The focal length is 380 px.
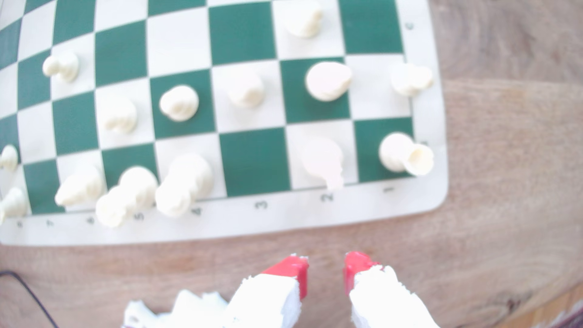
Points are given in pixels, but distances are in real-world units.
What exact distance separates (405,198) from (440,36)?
0.106 m

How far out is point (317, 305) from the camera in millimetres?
232

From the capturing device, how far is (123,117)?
18.0 cm

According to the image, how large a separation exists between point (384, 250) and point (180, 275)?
13.1cm

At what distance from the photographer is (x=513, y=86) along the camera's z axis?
0.224m

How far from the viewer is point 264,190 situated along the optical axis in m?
0.210

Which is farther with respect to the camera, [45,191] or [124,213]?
[45,191]

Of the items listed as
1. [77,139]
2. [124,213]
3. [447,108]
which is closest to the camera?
[124,213]

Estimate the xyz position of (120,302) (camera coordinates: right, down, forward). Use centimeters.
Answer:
(-12.8, 9.0, 21.3)

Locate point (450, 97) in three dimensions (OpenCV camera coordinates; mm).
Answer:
(91, -47, 218)

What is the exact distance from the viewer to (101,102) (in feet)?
0.610

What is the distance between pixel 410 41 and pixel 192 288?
204mm

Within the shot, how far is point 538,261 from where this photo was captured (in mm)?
260

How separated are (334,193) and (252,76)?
81 millimetres

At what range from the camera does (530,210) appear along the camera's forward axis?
247mm

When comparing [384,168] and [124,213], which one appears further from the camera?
[384,168]

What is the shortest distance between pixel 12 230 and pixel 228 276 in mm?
176

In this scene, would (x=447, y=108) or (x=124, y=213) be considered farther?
(x=447, y=108)

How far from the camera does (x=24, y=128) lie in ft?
0.581

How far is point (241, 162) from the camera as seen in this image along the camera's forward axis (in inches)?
8.10

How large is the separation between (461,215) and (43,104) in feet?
0.954

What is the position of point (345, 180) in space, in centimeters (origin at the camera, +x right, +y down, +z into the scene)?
(2.3, 0.5, 21.6)

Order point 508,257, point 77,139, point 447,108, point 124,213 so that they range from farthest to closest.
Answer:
point 508,257 > point 447,108 > point 77,139 > point 124,213
